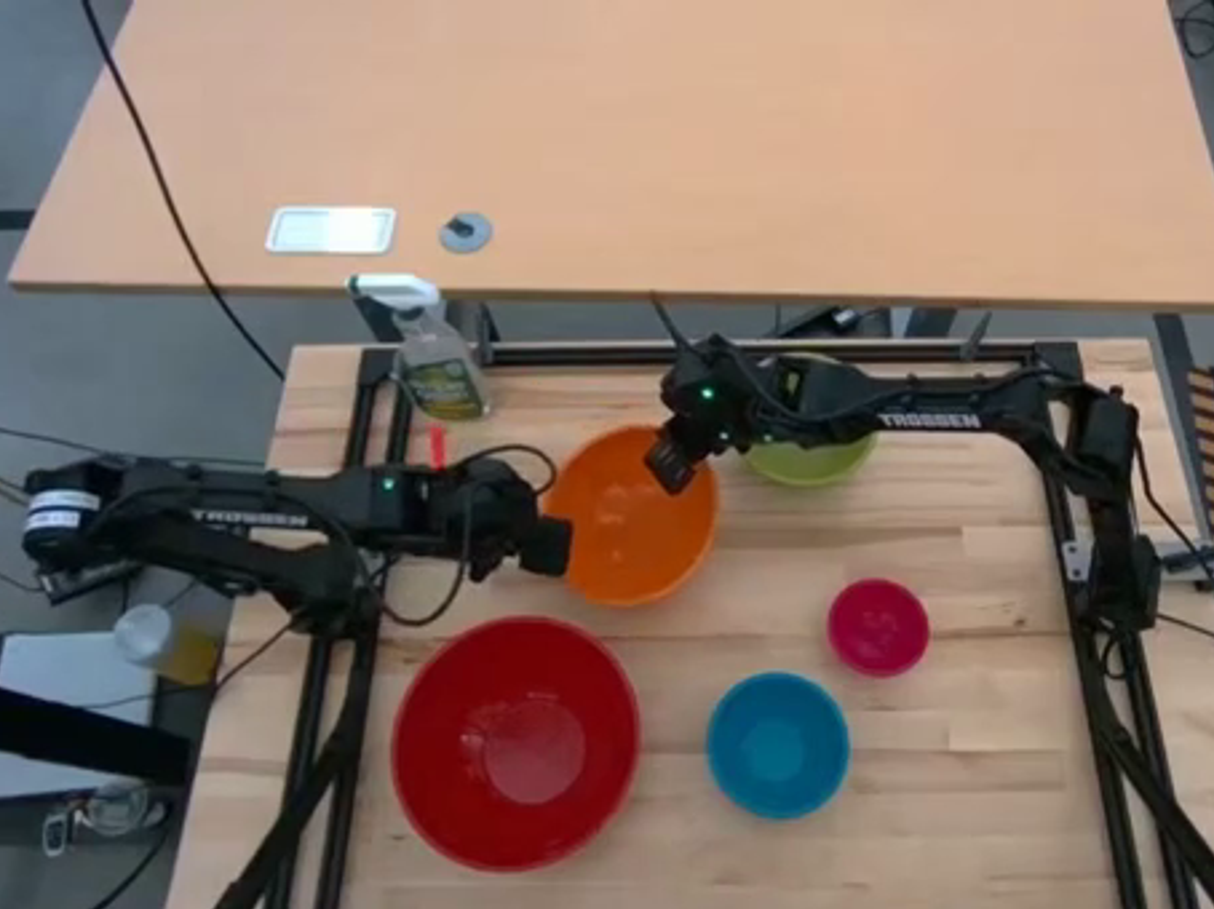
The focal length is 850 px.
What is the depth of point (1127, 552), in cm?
85.5
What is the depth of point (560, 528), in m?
0.894
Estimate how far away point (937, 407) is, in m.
0.746
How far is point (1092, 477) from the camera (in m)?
0.716
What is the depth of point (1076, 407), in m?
0.753
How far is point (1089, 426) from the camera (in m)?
0.729
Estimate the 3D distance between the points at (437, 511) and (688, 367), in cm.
27.5
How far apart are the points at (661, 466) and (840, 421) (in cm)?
20.7
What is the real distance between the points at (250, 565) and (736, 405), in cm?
50.6
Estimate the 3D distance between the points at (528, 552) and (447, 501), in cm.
12.6
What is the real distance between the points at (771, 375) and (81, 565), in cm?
62.3
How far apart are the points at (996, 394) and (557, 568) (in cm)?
46.7
